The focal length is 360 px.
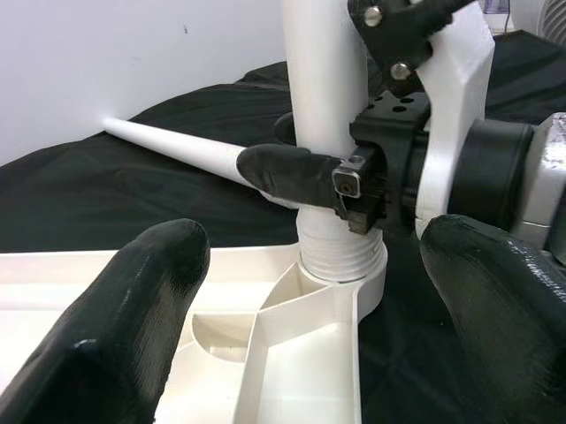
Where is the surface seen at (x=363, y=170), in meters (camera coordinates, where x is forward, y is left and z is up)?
(0.139, -0.031, 0.017)

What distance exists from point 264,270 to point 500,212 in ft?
0.516

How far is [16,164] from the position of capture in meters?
0.499

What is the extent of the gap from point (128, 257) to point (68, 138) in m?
0.581

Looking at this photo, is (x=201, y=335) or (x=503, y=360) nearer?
(x=503, y=360)

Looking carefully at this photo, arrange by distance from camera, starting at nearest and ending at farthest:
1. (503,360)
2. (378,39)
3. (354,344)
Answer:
(503,360) < (378,39) < (354,344)

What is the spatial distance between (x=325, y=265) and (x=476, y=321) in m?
0.133

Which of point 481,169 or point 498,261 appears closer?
point 498,261

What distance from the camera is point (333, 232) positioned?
0.634 ft

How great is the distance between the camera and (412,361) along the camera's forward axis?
0.195m

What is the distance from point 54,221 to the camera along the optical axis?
15.04 inches

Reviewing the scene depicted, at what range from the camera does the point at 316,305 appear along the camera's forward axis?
20.7cm

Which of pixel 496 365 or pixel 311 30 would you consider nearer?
pixel 496 365

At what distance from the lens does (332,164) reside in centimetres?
15.5

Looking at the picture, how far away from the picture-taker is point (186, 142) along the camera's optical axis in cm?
41.4

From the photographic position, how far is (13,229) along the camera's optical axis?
37.8cm

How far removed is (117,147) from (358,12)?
478 millimetres

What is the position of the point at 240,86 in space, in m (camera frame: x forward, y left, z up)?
(0.672, 0.078, 0.245)

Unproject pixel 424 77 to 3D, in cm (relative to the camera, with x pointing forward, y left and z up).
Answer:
(12.0, -4.8, 4.7)

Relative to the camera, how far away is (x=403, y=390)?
0.602ft

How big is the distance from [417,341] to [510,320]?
15.3 centimetres

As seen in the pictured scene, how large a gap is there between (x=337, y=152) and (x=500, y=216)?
0.073 m

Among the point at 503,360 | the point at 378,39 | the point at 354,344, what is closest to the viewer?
the point at 503,360
